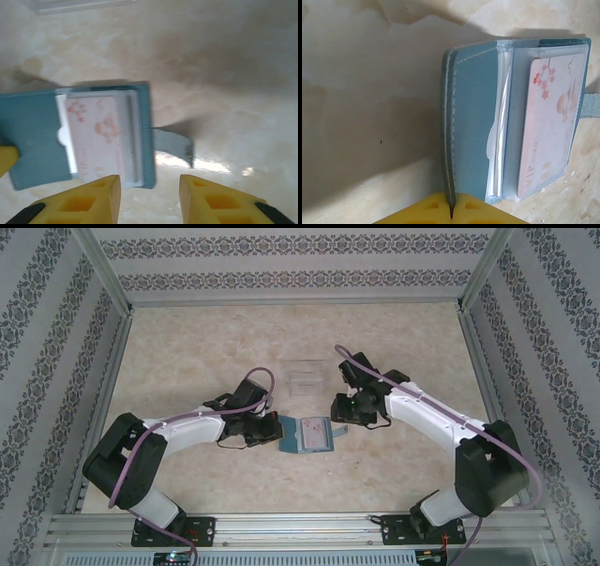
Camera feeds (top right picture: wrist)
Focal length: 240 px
- Would you say the pale pink credit card at (549,124) is less than 6 in from the gripper's fingertips?
- Yes
